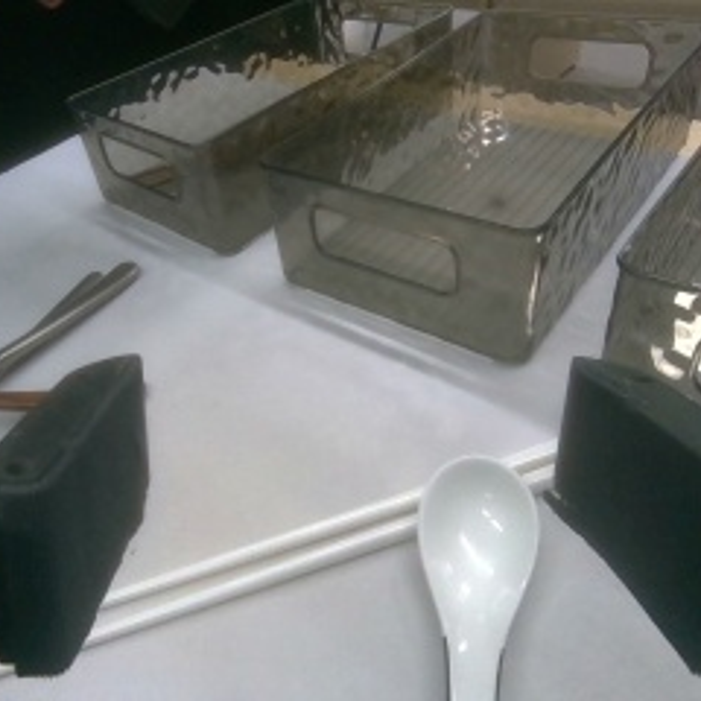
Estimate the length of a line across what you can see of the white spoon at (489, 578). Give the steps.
Actual size ~ 3.4 cm
Edges: (427, 578), (527, 578)
Size in pixels = 527 - 427 = 100 px
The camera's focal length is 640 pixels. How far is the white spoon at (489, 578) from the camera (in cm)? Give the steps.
Depth = focal length * actual size / size in pixels = 640 * 3.4 / 100 = 21.8 cm
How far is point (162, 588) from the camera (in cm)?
24.7
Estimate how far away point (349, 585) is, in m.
0.237
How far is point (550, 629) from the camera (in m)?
0.214
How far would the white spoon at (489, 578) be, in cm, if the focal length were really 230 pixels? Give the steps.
Depth = focal length * actual size / size in pixels = 230 * 3.4 / 100 = 7.8 cm
